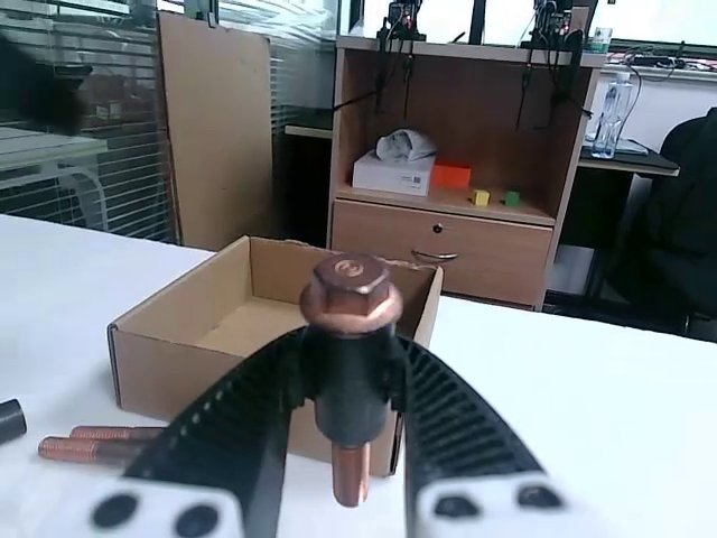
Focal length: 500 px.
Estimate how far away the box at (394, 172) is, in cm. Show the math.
True size ≈ 19.1 cm
Edge pixels: (354, 169), (429, 176)
Size in pixels = sqrt((429 - 354)^2 + (176 - 169)^2) = 75 px
Depth = focal length * true size / size in pixels = 500 * 19.1 / 75 = 127.3 cm
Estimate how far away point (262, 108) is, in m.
1.589
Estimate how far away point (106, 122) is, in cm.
107.0
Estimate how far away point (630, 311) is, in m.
2.131
